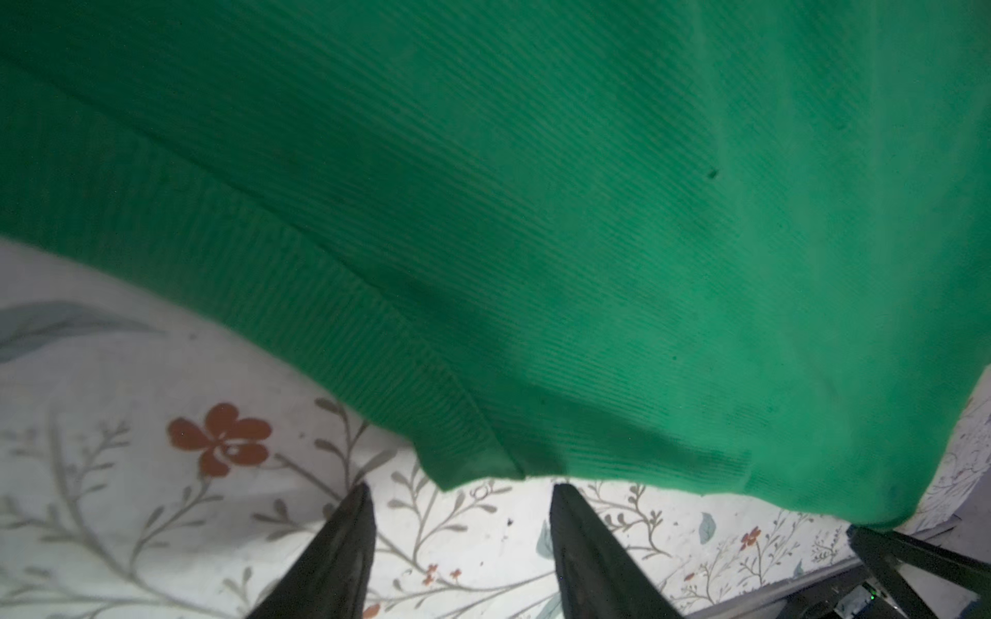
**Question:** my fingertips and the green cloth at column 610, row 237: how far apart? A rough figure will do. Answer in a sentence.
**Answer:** The green cloth sits 3 inches from the gripper's fingertips.

